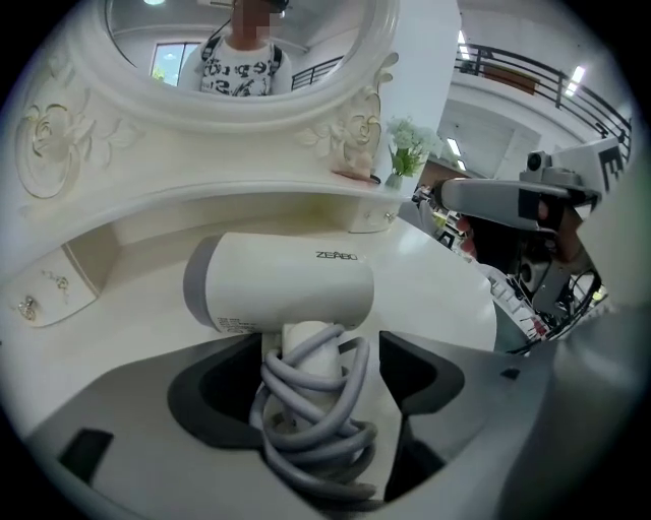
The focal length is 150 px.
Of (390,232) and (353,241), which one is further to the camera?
(390,232)

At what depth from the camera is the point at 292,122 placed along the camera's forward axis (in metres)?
0.191

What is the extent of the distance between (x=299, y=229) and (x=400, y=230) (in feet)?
0.906

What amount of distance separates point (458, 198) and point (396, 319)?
13.4cm

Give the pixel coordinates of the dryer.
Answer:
[285,279]

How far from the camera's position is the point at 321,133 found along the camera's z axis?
239 mm

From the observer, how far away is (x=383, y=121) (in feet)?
0.971

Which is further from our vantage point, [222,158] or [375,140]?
[375,140]

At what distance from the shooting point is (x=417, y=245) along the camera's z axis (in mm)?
333

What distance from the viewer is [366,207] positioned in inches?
10.48

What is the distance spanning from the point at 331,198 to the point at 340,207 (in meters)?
0.030

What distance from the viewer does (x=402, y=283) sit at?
0.209m

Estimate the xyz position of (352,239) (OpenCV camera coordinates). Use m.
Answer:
(0.052, -0.037, 0.277)

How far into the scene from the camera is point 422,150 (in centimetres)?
29.8

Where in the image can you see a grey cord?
(315, 415)

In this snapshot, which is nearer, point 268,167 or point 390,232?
point 268,167

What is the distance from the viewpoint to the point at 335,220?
1.007ft

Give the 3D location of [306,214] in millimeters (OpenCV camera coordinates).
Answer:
(-37, -95, 317)

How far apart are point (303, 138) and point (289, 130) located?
0.032 m
